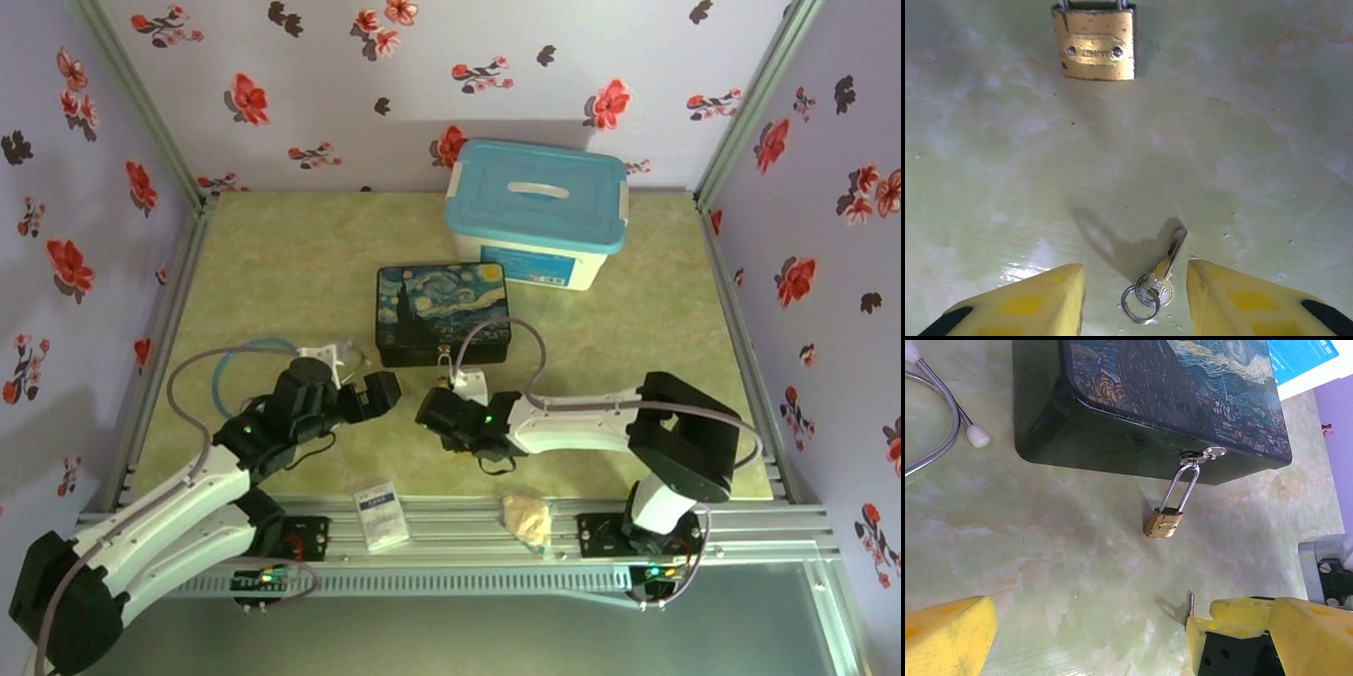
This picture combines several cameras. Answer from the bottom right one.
Going 17 centimeters along the direction the fingers point: short of the dark painted box at (1171,382) still?
nope
Which ways, and how much each, should the gripper shift so its fingertips land on the stethoscope at (955,418)? Answer in centimetres.
11 centimeters left, then 4 centimeters up, then 10 centimeters forward
If the end effector should aim straight at the dark painted box at (1171,382), what in-plane move is needed? Answer in centimetres.
2 centimeters right, then 6 centimeters up
Measure how far the padlock at (1164,524) is from the gripper's fingertips. Answer in centimetres.
15 centimeters
